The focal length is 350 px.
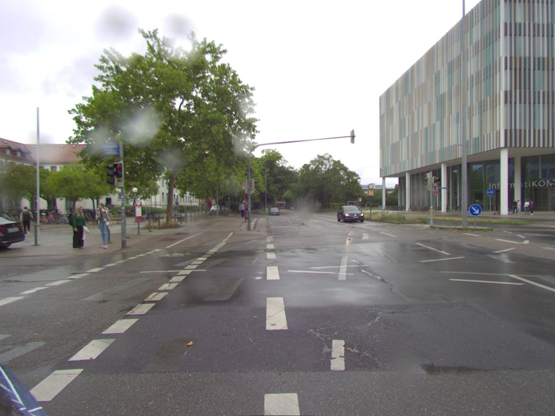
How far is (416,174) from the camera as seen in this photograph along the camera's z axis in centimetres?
7629

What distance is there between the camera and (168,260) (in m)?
22.8

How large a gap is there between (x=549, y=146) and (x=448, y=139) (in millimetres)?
13193

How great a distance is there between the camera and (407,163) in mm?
69134

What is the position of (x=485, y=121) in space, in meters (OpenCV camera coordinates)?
(27.27, -11.03, 44.90)

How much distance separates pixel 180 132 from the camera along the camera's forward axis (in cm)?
2073

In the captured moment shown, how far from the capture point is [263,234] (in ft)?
64.1

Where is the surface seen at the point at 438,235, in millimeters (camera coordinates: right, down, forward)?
(6703, 1130, 14359)

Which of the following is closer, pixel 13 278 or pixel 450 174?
pixel 13 278

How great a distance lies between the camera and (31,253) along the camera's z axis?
39.6 ft

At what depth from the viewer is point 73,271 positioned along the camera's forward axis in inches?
512

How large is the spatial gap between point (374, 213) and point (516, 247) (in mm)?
21815

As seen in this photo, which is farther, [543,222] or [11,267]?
[543,222]

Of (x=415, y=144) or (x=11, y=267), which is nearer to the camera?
(x=11, y=267)

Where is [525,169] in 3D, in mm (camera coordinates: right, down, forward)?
(37014, -5686, 51212)

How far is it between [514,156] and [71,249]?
5708 cm

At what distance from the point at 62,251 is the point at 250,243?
21.9 ft

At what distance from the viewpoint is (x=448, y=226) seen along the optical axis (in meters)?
18.5

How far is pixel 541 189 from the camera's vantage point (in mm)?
48970

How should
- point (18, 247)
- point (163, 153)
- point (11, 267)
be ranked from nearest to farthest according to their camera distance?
point (11, 267) < point (18, 247) < point (163, 153)

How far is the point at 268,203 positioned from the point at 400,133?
31.3 metres

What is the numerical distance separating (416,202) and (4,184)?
7119 centimetres

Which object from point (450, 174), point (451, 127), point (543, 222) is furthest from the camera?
point (450, 174)
